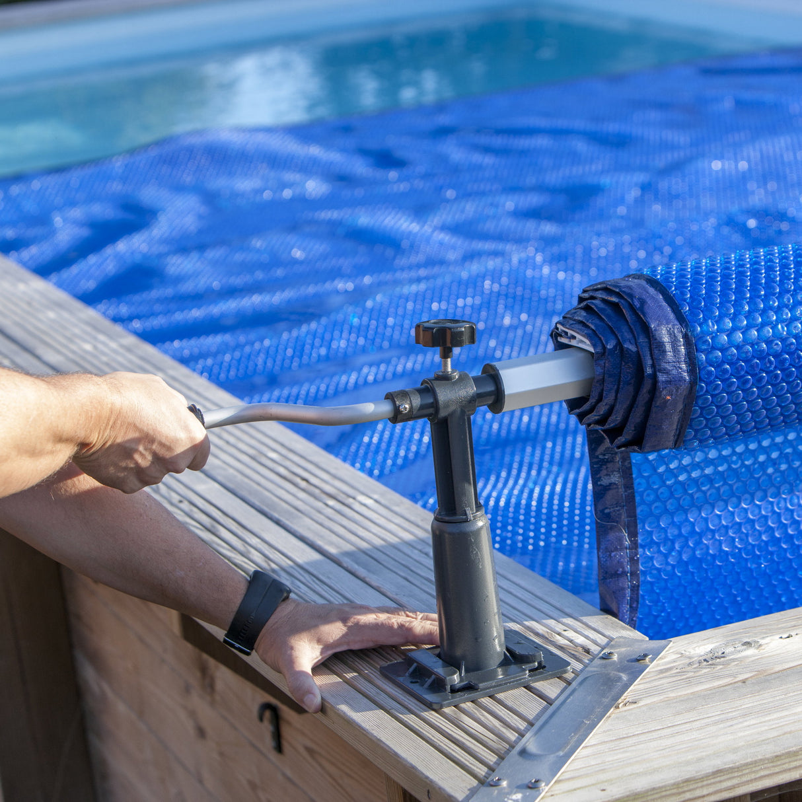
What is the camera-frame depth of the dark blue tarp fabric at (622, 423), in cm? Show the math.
Edge pixels: (578, 299), (636, 622)
Actual span parallel to the image plane ≈ 29.2 cm
Span in the image = √((636 - 578)² + (622 - 299)²) = 328 px
Focal length ≈ 2680 px
Depth = focal length × actual span / span in the image = 2680 × 29.2 / 328 = 238.6 cm
